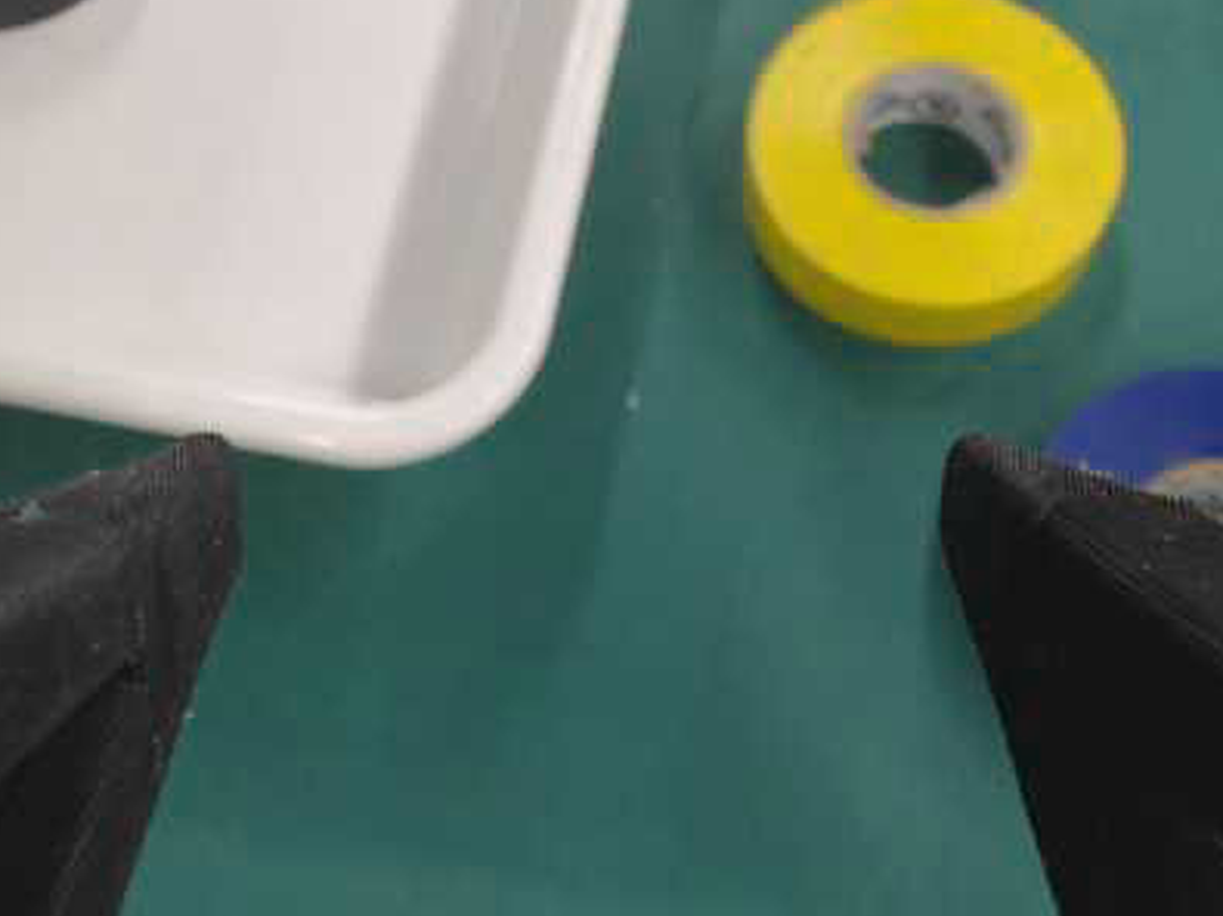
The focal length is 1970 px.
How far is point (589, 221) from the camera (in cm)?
40.3
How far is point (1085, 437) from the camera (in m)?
0.365
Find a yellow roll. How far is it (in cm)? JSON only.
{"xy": [893, 267], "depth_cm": 37.8}
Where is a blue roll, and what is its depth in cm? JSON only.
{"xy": [1218, 437], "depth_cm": 36.4}
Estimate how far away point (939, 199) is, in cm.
40.3
